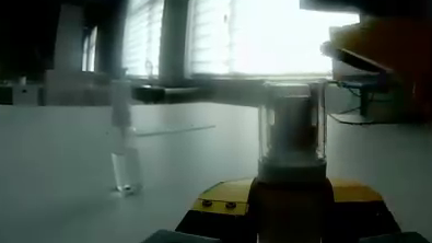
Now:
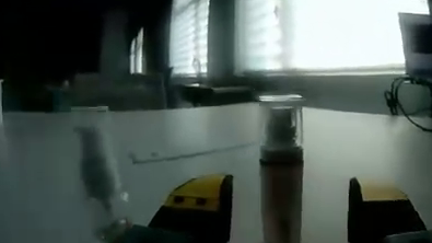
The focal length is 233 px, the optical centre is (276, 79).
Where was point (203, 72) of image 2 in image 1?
[155, 74]
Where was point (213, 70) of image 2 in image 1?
[164, 72]
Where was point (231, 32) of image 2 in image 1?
[182, 36]
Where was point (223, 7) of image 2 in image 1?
[176, 11]
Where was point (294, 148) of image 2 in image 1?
moved
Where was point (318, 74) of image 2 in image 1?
[260, 78]
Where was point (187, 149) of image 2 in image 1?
[149, 131]
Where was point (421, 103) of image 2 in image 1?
[350, 104]
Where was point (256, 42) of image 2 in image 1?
[205, 46]
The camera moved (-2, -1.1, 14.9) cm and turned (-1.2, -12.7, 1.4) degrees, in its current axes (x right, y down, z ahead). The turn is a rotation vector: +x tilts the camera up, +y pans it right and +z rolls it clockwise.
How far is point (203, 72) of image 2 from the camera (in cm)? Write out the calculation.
In image 1: (155, 74)
Lens distortion: too large to triangulate
Depth by eye: about 269.6 cm
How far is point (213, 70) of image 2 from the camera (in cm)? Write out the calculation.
In image 1: (164, 72)
Lens distortion: too large to triangulate
Depth by eye: about 250.7 cm
